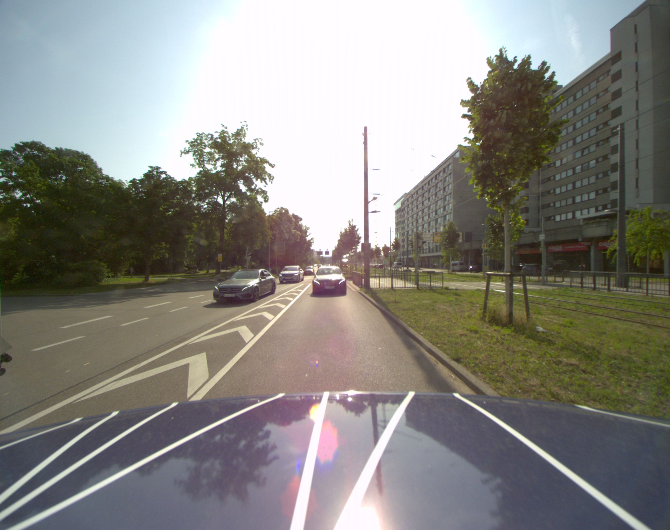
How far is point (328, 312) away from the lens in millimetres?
8589

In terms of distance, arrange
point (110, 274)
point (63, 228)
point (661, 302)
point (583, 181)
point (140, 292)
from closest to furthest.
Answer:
point (661, 302) < point (140, 292) < point (63, 228) < point (110, 274) < point (583, 181)

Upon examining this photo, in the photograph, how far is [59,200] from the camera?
19.0m

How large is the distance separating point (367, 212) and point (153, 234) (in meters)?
21.3

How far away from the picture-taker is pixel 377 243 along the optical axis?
73065 mm

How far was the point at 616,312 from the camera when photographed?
8.52 meters

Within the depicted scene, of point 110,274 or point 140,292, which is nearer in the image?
point 140,292

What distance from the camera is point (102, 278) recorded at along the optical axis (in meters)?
22.4

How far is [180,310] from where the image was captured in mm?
9706

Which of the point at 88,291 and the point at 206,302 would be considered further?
the point at 88,291

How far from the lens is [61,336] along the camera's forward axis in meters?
6.35

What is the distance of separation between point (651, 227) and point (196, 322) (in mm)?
37724

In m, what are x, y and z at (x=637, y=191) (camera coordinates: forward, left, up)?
(37.45, -42.97, 10.41)

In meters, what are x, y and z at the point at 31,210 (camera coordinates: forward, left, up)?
(17.27, 21.70, 3.91)

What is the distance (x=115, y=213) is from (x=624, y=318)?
30.8 m

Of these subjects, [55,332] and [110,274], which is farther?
[110,274]

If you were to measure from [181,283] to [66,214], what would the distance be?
32.9 ft

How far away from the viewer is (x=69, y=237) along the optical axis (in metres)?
18.9

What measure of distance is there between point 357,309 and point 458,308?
3628 mm

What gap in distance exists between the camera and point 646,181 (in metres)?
36.5

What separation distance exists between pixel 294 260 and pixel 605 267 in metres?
57.0

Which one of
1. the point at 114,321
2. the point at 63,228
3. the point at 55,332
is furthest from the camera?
the point at 63,228

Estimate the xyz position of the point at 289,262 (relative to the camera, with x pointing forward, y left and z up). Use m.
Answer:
(55.73, 10.38, 0.54)
